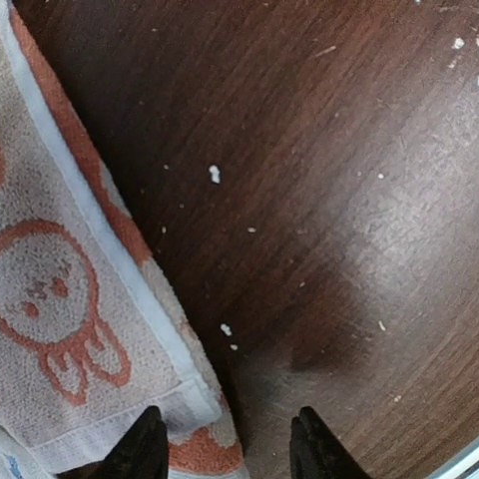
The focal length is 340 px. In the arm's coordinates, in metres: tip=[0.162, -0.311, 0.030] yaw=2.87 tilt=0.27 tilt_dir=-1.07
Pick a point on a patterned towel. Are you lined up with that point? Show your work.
Patterned towel: at (51, 308)
Spot straight below the gripper: (233, 407)
Error right in the picture: about -0.061 m
Error up in the picture: about 0.031 m
Picture right, in the arm's axes = (cos(yaw), sin(yaw)) = (cos(2.87), sin(2.87)) = (-0.963, 0.268)
Picture up, in the arm's axes = (-sin(yaw), cos(yaw)) = (-0.268, -0.963)
Move = error right * picture right + error up * picture up = -0.061 * (-0.963, 0.268) + 0.031 * (-0.268, -0.963) = (0.050, -0.046) m
Target = tip + move = (0.162, -0.311) + (0.050, -0.046) = (0.212, -0.357) m
Length of the move = sqrt(0.050^2 + (-0.046)^2) = 0.068 m
Lined up (within 0.02 m)? 0.068 >= 0.02, so no
